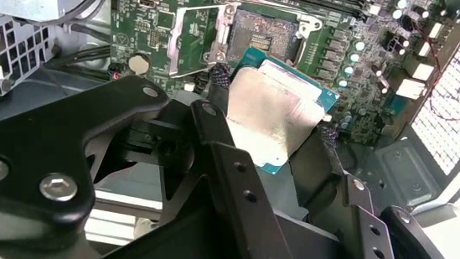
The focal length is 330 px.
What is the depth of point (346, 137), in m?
0.382
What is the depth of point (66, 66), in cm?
35.3
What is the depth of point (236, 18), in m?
0.305
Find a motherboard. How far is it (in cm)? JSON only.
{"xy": [340, 8], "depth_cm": 30.0}
